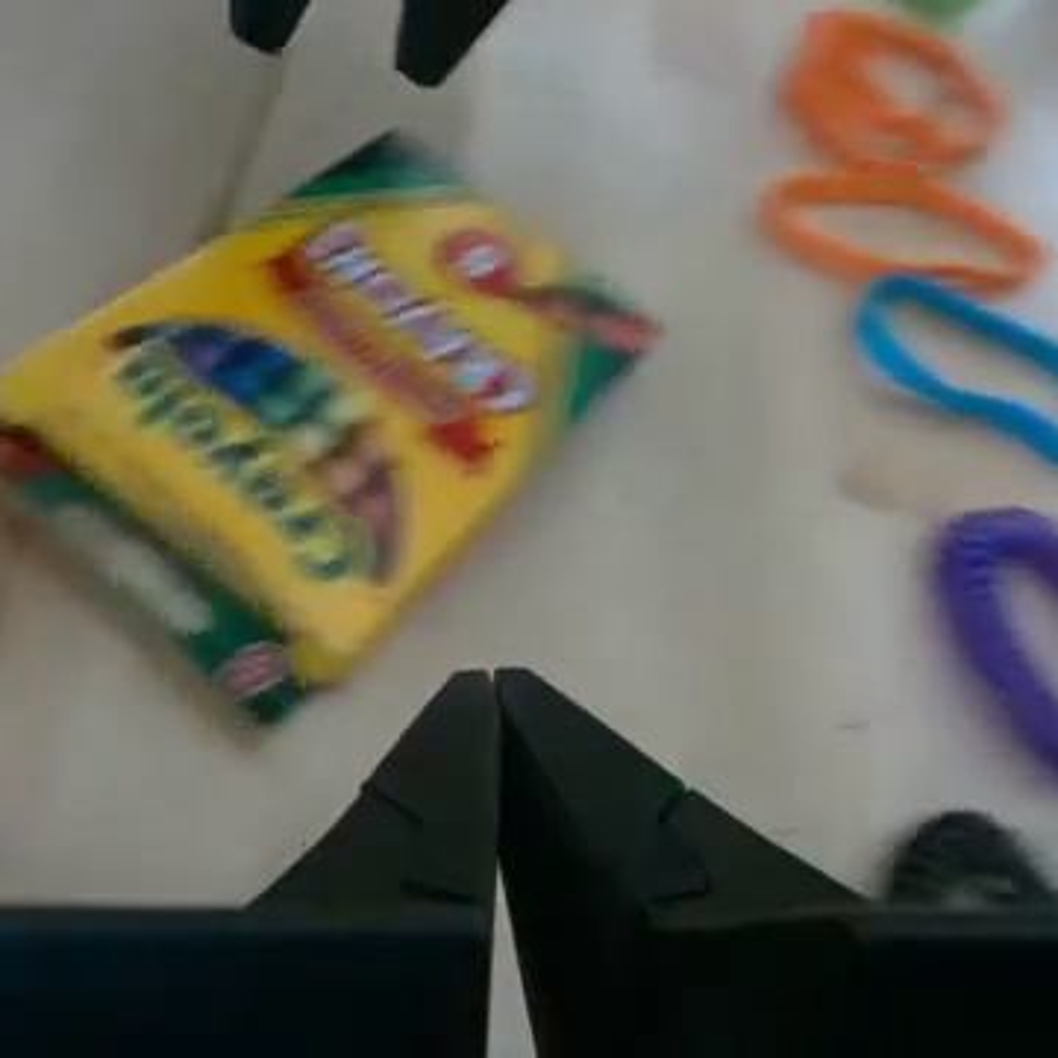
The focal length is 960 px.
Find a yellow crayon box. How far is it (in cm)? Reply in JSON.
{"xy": [265, 439], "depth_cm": 15.2}
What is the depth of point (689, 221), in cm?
22.1
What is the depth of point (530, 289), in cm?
18.1
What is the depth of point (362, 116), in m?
0.21
